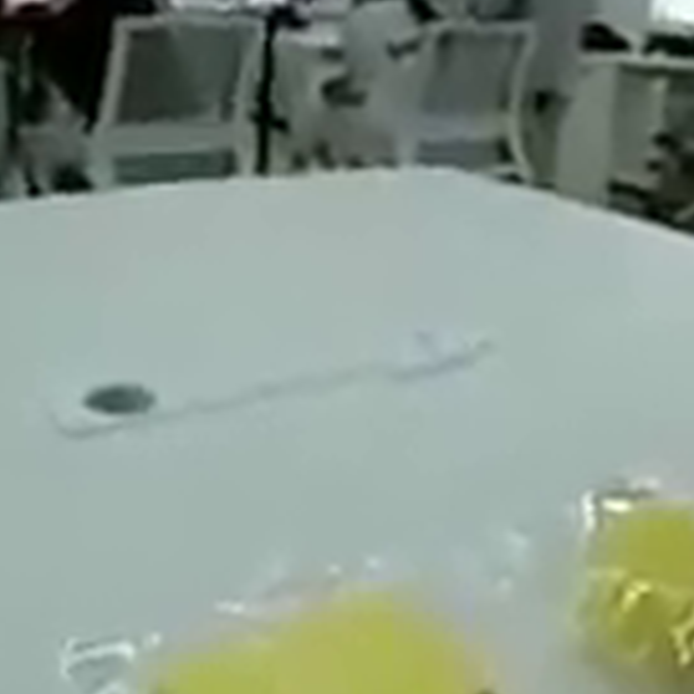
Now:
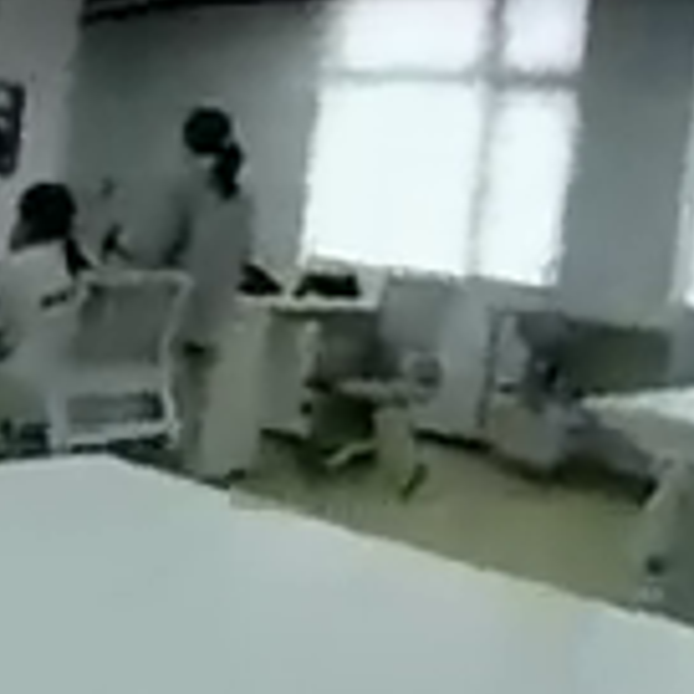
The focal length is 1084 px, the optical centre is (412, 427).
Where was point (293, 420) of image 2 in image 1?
[640, 175]
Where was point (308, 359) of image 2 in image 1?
[656, 116]
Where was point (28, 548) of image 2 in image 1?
[370, 226]
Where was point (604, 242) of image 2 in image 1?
out of view
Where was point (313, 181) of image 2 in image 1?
out of view
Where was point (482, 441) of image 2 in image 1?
out of view
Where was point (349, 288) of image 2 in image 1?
out of view
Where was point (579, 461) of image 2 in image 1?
out of view
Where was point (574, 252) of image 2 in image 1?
out of view
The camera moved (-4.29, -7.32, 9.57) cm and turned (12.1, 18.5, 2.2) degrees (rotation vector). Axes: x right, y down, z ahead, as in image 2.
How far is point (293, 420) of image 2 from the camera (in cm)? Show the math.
Same point in image 1: (640, 175)
Lens distortion: too large to triangulate
Depth ≈ 501.0 cm
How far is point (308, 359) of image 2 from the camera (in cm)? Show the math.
Same point in image 1: (656, 116)
Lens distortion: too large to triangulate
Depth ≈ 493.4 cm
